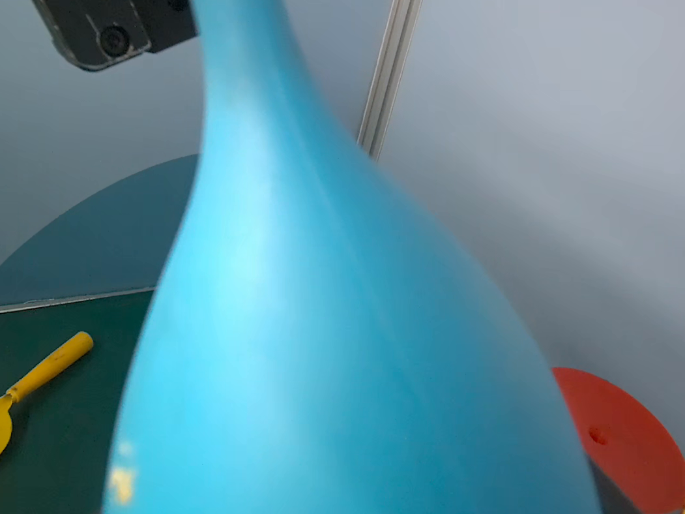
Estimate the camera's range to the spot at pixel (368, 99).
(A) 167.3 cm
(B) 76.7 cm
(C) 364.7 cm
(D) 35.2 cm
B
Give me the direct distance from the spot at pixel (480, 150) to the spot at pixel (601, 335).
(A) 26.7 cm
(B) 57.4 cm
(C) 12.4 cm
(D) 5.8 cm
A
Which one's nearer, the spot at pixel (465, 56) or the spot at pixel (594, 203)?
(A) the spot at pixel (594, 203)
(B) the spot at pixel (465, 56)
A
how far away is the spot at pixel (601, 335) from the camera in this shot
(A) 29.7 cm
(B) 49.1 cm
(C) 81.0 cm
B
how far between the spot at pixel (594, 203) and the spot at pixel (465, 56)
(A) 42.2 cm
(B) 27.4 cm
B
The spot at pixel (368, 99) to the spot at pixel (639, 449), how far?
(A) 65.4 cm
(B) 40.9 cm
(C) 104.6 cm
A
